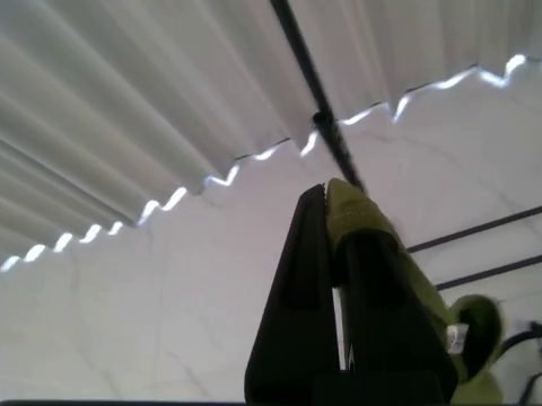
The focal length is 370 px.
Compute the depth of the surface at 164,381 in camera coordinates. -> 1.33 m
I want the one farther from the camera, the surface at 25,195 or the surface at 518,113. -> The surface at 25,195
Estimate how far the surface at 25,195 lies from the surface at 518,113 in the physical scene. -> 2.03 m
does the surface at 58,222 sit closer to the lens than the surface at 134,117 does -> No
Please verify whether the lens is less than 0.6 m from the surface at 446,167. -> No
How far are the surface at 134,117 and the surface at 164,381 from each other? -> 0.98 m
Say the depth of the surface at 393,155. -> 1.38 m
So how far is the surface at 58,222 from the surface at 446,167? -> 1.77 m
